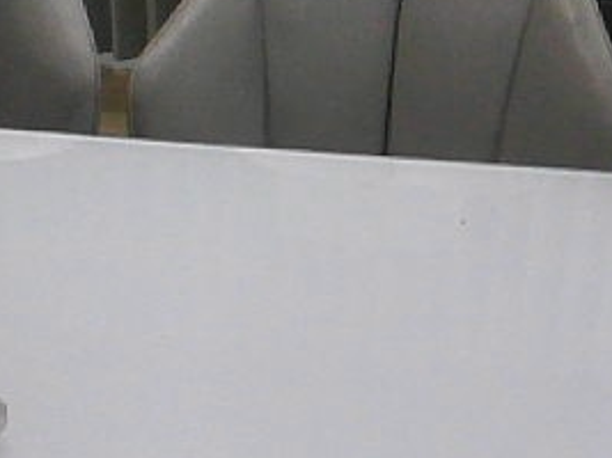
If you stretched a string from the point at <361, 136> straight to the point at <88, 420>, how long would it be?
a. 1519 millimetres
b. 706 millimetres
b.
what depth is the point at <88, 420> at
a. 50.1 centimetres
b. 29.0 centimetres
a.
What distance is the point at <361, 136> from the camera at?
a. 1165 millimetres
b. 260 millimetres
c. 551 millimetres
a.
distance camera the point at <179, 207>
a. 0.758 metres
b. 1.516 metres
a.
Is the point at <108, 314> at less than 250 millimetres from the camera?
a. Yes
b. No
b.
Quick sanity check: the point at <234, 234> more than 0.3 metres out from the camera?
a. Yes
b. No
a.
